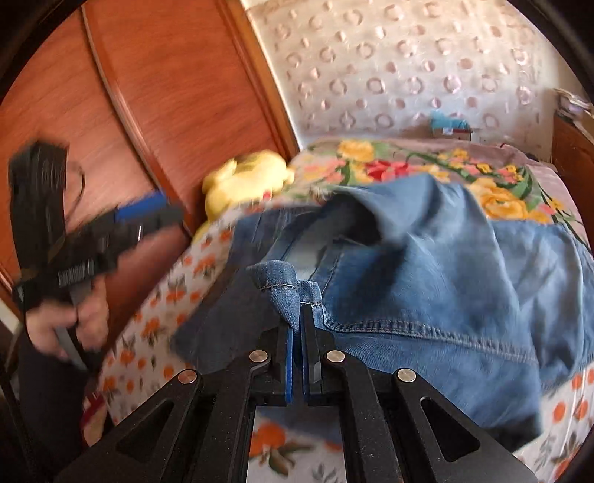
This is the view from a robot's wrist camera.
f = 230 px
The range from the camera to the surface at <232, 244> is 0.30 m.
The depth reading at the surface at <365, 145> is 1.01 m.
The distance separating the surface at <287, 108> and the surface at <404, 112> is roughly 1.05 m.
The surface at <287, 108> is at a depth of 1.83 m.
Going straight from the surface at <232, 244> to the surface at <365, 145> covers 0.97 m.
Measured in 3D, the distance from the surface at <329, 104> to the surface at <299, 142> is 0.50 m.
